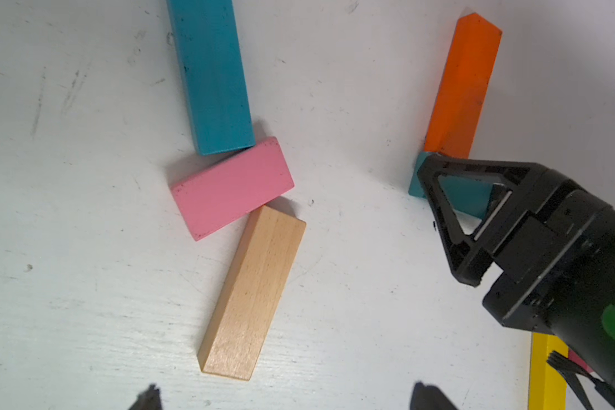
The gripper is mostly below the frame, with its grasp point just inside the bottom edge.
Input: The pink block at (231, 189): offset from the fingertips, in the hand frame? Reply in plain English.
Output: It needs 0.033 m left, 0.004 m up and 0.108 m forward.
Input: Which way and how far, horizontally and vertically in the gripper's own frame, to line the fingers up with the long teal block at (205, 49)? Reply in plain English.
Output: The in-plane displacement from the gripper axis to the long teal block at (205, 49) amounts to 0.042 m left and 0.065 m up.
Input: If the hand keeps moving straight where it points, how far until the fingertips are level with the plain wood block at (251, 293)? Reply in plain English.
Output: Approximately 0.095 m.
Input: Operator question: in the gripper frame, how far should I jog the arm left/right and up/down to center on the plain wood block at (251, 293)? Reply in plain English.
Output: In the gripper frame, pointing the fingers straight at the plain wood block at (251, 293) calls for a shift of 0.024 m left and 0.047 m down.
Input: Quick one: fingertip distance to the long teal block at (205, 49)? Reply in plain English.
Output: I'd put it at 0.147 m.
